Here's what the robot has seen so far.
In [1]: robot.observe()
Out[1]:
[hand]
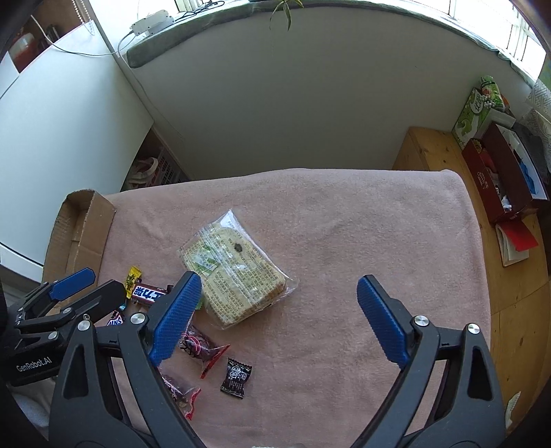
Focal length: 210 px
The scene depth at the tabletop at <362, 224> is 9.0 inches.
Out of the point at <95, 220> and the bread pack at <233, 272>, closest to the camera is the bread pack at <233, 272>.
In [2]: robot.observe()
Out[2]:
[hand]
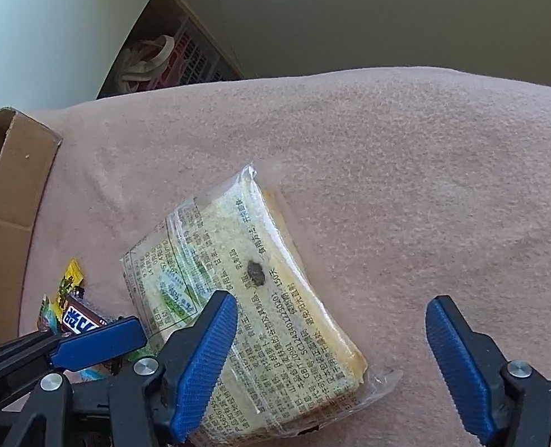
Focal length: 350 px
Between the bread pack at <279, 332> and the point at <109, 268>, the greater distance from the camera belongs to the point at <109, 268>.
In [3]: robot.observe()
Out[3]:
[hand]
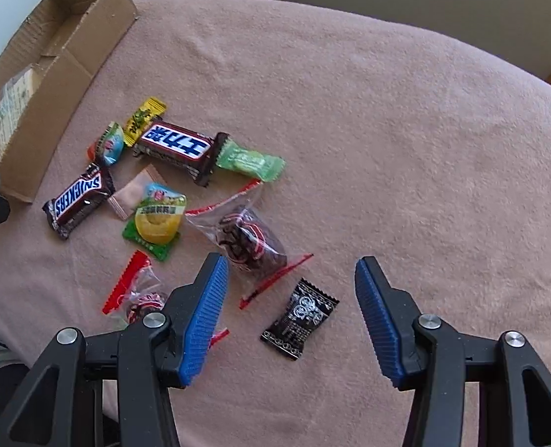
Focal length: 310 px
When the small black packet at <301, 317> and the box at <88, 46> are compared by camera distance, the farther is the box.
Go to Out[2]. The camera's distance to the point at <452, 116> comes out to 5.3 inches.
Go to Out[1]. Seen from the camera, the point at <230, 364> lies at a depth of 7.2 inches.
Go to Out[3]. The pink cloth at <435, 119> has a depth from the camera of 7.9 inches.
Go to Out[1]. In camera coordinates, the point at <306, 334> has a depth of 7.5 inches.
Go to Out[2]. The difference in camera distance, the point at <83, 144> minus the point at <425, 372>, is 5.7 inches.
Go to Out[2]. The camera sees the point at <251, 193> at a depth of 5.9 inches.
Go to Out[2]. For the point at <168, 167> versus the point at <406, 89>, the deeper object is the point at <168, 167>.
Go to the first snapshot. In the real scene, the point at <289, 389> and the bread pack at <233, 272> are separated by 5.4 inches, point to point.
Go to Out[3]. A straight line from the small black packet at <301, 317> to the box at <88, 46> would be 12.4 inches long.
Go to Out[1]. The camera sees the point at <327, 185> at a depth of 10.1 inches.
